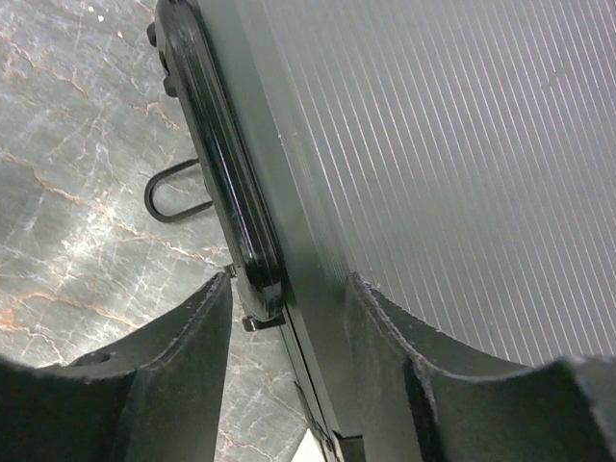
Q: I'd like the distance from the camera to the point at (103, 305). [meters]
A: 0.22 meters
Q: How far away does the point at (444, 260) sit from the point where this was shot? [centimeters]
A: 16 centimeters
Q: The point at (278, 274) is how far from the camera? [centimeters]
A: 15 centimeters
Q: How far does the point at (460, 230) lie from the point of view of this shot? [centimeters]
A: 17 centimeters
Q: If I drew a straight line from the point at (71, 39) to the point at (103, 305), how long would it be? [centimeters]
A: 15 centimeters
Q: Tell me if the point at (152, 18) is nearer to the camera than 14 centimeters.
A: no
